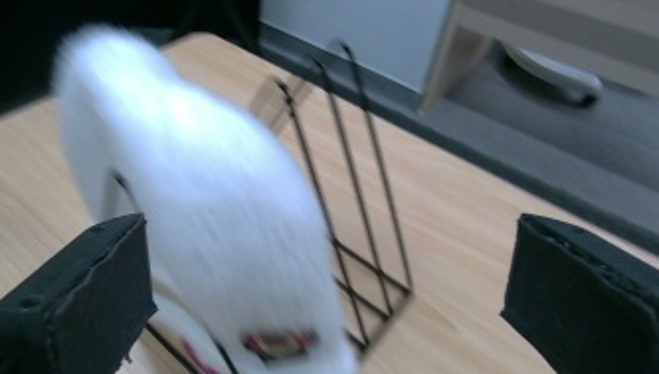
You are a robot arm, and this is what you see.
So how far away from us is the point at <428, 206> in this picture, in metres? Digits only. 0.423
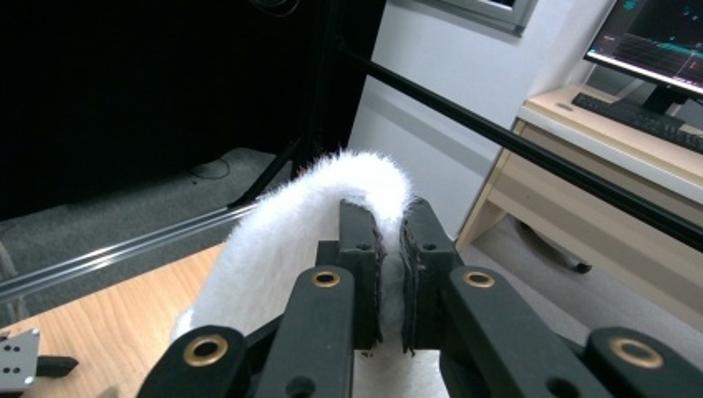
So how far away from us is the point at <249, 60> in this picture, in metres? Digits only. 1.440
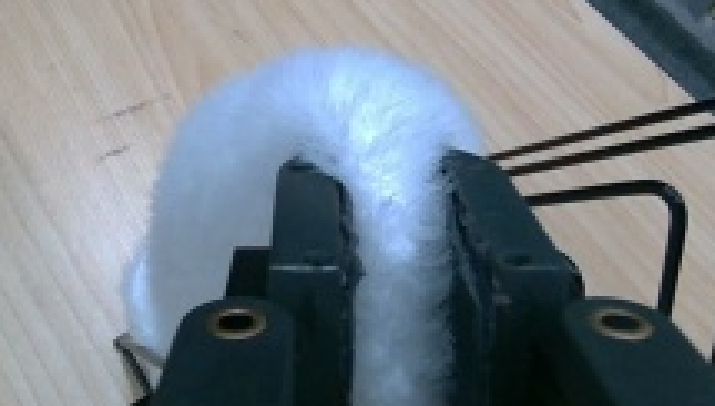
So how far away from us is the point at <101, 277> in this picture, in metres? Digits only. 0.310
